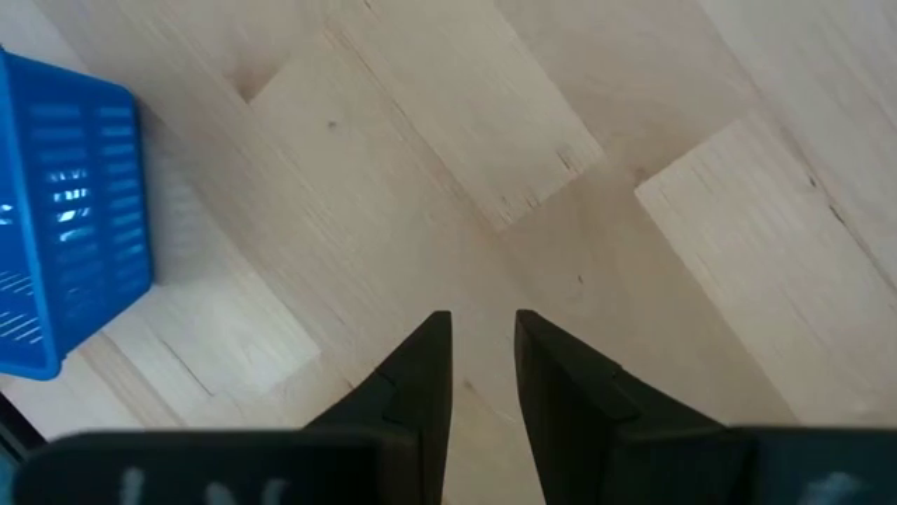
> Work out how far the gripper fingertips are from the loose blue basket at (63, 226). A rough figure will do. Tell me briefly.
It's 0.15 m.
